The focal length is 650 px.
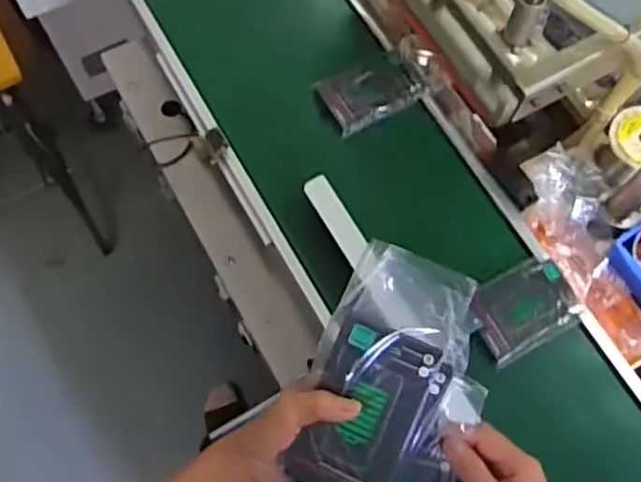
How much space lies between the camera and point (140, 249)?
159.3 centimetres

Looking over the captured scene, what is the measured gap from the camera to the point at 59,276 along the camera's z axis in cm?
158.8

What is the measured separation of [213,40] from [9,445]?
3.536 feet

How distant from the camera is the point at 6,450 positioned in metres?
1.558

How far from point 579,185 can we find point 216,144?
0.508 m

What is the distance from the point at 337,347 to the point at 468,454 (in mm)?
130

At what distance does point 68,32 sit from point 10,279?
59.9 centimetres

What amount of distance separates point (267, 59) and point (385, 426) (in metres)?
0.897

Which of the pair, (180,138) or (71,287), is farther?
(71,287)

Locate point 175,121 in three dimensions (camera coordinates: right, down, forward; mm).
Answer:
(-213, -176, 956)

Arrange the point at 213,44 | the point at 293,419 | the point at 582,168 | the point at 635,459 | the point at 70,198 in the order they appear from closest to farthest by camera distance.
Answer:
the point at 293,419
the point at 635,459
the point at 582,168
the point at 213,44
the point at 70,198

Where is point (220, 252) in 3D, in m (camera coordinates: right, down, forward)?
(-0.138, 0.015, 0.895)

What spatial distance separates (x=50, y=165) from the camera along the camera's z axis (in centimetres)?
153.4

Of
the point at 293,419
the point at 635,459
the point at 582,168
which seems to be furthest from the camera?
the point at 582,168

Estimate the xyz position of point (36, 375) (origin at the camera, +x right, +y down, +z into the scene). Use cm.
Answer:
(-69.6, 33.0, 159.6)

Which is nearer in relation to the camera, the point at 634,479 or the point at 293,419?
the point at 293,419

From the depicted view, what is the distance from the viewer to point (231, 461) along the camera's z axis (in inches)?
19.99

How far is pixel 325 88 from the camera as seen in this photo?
0.880m

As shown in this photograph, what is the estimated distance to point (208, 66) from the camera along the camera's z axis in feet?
4.033

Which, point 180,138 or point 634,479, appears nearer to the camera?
point 634,479

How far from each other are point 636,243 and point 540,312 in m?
0.201

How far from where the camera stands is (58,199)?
155.6 centimetres

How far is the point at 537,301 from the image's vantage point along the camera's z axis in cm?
77.5
